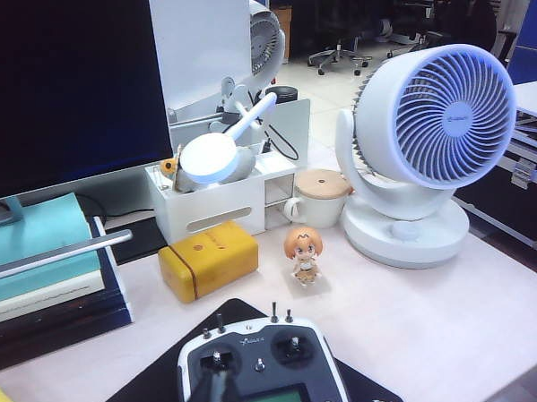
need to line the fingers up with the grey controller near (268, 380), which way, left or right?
With the gripper as reference, the grey controller near (268, 380) sits to the right.

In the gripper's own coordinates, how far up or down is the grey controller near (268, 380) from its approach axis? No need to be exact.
The gripper's vertical error to the grey controller near (268, 380), expressed in its own frame, is 29 centimetres down.

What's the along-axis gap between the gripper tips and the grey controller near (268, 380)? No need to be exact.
The forward distance from the fingertips along the gripper's axis to the grey controller near (268, 380) is 23 centimetres.

